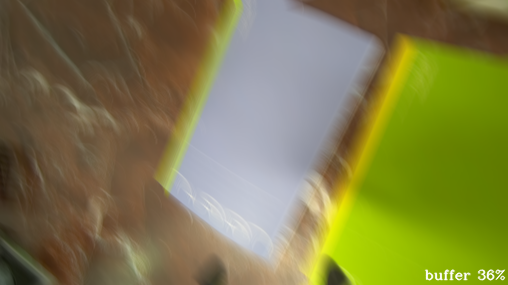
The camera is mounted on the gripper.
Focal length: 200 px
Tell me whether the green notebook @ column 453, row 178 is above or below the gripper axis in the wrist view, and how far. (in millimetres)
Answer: Up 5mm.
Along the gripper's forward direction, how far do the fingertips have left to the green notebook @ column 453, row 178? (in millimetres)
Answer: Approximately 69mm.
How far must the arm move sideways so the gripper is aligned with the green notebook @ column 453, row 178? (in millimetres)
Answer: Right 140mm.
